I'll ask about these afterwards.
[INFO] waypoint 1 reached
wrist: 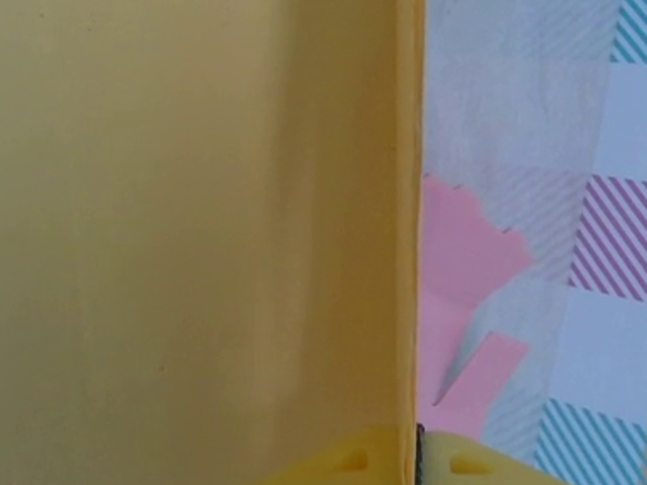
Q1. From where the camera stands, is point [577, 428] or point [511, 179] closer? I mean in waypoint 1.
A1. point [511, 179]

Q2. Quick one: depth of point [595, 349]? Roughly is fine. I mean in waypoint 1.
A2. 480 mm

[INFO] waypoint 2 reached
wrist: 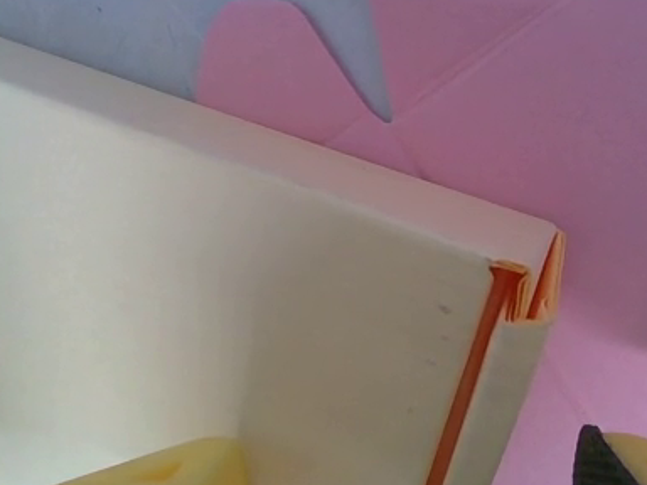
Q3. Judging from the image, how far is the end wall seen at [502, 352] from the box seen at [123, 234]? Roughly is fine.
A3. 58 mm

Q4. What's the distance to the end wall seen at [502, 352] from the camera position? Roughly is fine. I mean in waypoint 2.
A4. 85 mm

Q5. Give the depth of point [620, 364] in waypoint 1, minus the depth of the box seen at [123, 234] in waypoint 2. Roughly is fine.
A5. 365 mm

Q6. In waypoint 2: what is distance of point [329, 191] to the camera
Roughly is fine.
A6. 90 mm

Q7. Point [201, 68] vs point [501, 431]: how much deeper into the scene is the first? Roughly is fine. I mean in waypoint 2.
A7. 42 mm

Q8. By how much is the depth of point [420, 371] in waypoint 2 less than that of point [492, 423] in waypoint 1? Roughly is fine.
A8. 325 mm

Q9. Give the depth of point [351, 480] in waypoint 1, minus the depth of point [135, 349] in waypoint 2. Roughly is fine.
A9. -31 mm

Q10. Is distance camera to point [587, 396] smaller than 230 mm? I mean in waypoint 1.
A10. no

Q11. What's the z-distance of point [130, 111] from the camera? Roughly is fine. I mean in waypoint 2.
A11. 108 mm

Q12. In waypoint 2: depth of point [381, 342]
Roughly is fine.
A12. 90 mm

